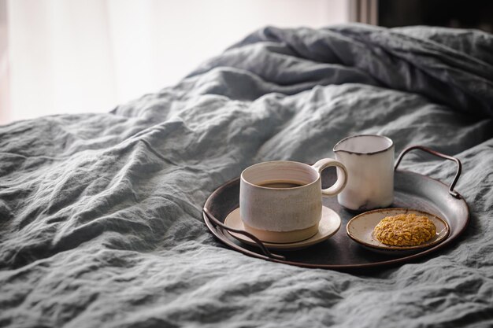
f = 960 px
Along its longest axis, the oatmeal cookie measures 74 mm.
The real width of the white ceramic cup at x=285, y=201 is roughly 134 mm.
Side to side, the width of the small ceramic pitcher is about 97 mm.
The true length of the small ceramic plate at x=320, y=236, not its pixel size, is 140 mm.
